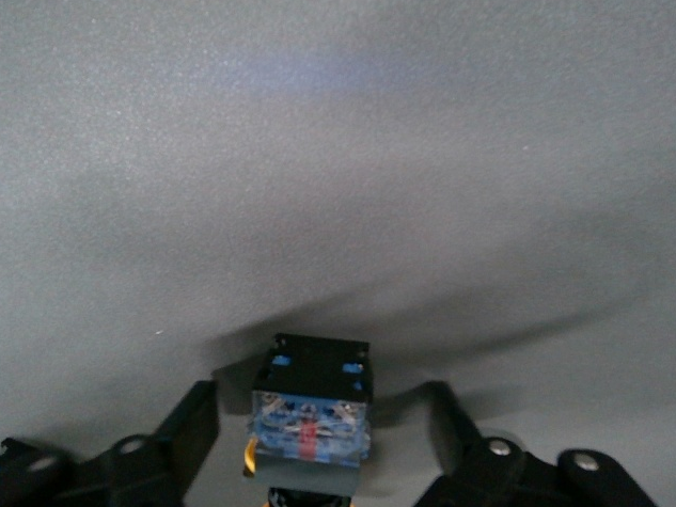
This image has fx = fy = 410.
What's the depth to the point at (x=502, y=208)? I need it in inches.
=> 4.7
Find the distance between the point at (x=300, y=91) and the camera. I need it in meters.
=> 0.111
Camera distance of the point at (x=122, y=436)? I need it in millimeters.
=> 167
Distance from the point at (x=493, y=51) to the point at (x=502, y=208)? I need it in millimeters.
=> 42
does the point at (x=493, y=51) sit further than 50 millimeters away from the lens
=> Yes
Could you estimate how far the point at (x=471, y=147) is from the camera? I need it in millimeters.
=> 113
